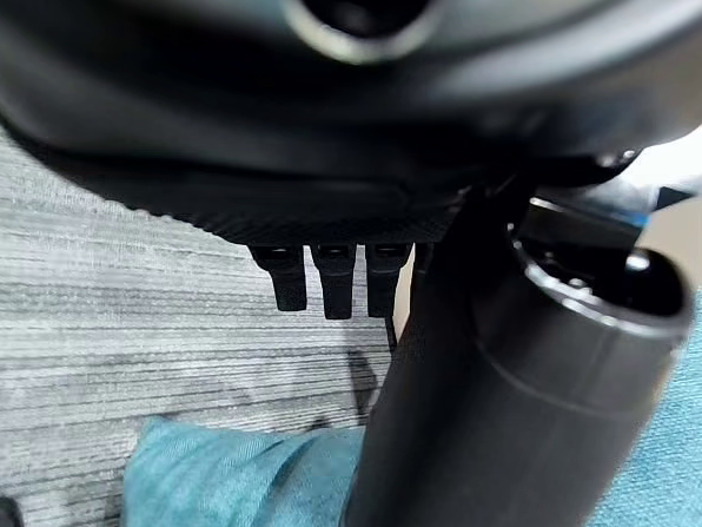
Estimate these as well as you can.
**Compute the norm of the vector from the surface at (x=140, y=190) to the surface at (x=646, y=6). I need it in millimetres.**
approximately 76 mm

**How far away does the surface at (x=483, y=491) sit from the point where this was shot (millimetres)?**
approximately 63 mm

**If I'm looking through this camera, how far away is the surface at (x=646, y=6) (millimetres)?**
approximately 38 mm

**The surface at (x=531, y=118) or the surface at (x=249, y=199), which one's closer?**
the surface at (x=531, y=118)

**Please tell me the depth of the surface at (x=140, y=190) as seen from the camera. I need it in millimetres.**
approximately 66 mm

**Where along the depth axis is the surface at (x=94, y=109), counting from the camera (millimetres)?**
approximately 51 mm

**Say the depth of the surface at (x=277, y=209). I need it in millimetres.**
approximately 74 mm

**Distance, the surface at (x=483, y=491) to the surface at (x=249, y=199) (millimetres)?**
approximately 70 mm

